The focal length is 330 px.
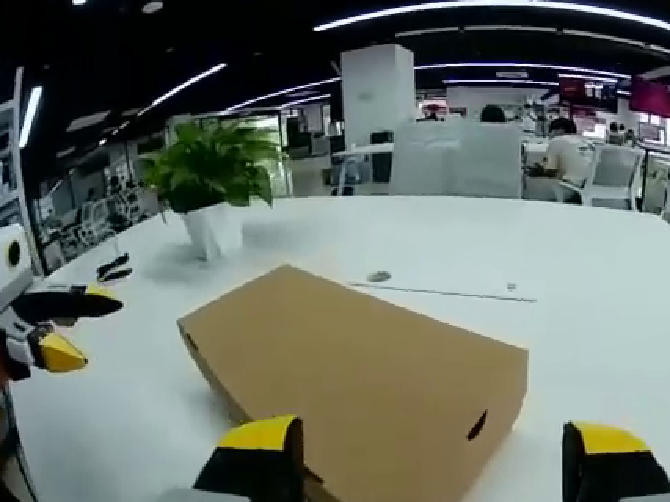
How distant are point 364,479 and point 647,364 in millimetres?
327

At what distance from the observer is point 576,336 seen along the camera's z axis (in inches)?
11.59

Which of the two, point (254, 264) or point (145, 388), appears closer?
point (145, 388)

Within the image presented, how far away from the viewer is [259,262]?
0.68 m

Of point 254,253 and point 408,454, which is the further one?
point 254,253

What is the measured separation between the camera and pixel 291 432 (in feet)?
0.32

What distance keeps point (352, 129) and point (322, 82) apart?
3.379 feet

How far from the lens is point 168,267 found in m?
0.78

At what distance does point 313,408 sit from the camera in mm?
181

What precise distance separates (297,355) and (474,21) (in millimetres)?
5125

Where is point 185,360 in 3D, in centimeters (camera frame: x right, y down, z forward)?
(-21.1, 13.9, 40.0)

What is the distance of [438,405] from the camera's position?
0.16 m

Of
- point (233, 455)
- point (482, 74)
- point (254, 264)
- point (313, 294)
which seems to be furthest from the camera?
point (482, 74)

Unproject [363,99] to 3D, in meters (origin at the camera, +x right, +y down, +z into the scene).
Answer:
(0.331, -2.366, 4.765)

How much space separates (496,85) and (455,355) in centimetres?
600.9

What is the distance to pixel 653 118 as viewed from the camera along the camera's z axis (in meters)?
1.79

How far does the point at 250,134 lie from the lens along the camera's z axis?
2.406 feet

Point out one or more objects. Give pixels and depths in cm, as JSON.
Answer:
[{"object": "potted plant", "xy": [211, 178], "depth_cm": 69.3}]
